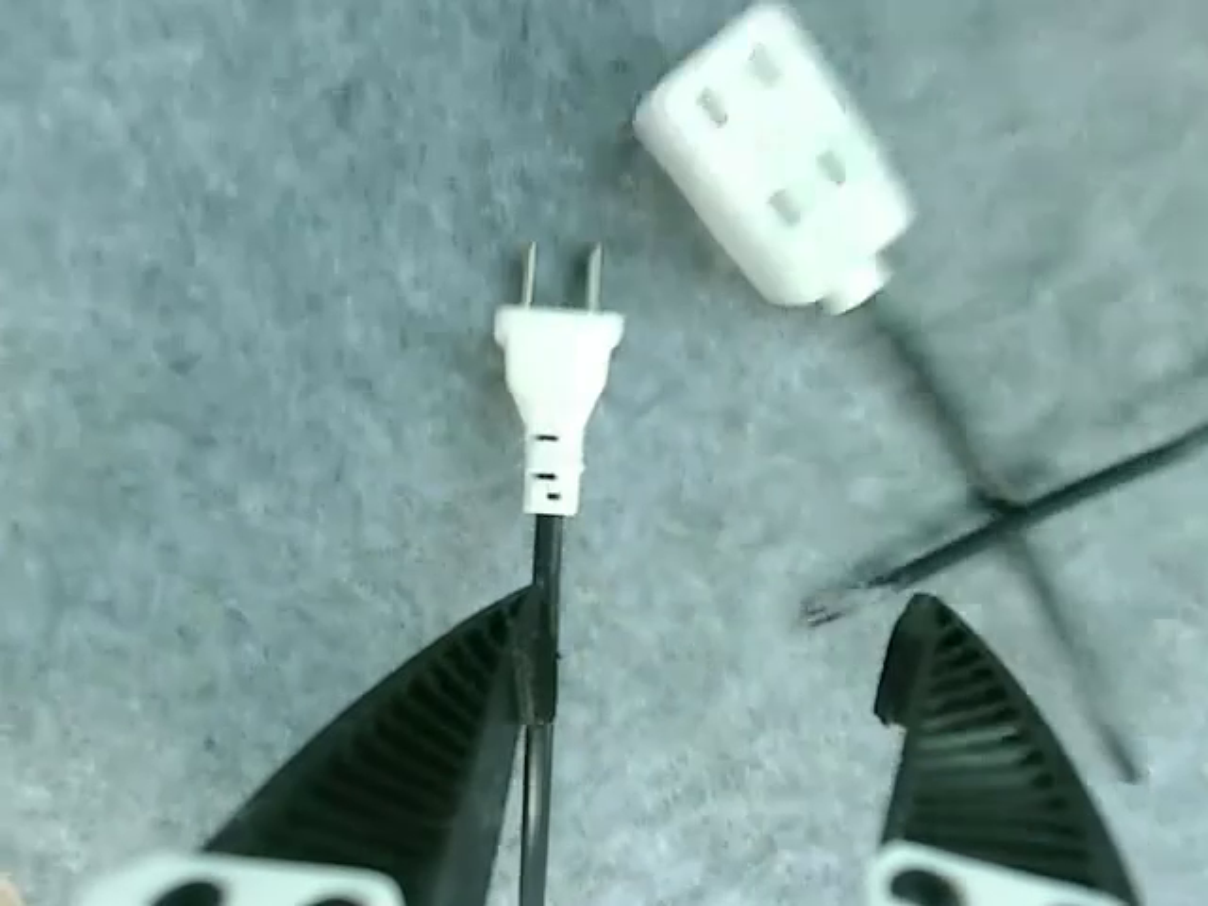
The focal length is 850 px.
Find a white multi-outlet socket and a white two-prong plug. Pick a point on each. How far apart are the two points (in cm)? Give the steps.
White multi-outlet socket: pixel (778, 155), depth ≈ 15.0 cm
White two-prong plug: pixel (557, 387), depth ≈ 15.7 cm
Offset in the image plane ≈ 5.6 cm
Depth offset = 15.7 − 15.0 = 0.7 cm
Straight-line distance = √(offset in the image plane² + depth offset²) = √(5.6² + 0.7²) = 5.6 cm
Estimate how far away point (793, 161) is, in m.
0.151
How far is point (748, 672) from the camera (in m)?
0.186
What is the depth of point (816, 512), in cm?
18.2
